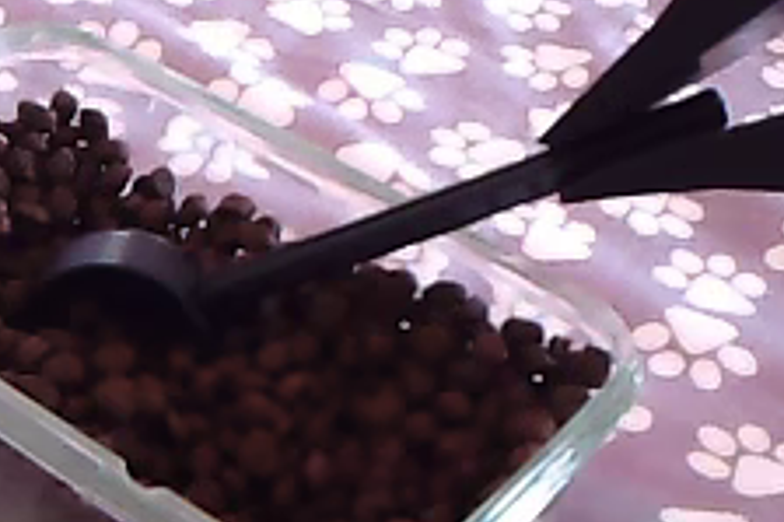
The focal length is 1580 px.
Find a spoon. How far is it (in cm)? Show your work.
Position in the image: (148, 285)
Edge pixels: (30, 309), (654, 165)
Span in the image = √((654 - 30)² + (309 - 165)²) = 640 px
Physical span ≈ 13.6 cm
Depth = focal length × physical span / span in the image = 1580 × 13.6 / 640 = 33.6 cm
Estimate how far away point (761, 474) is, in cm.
40.7
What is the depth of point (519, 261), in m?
0.36
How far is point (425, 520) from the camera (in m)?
0.32
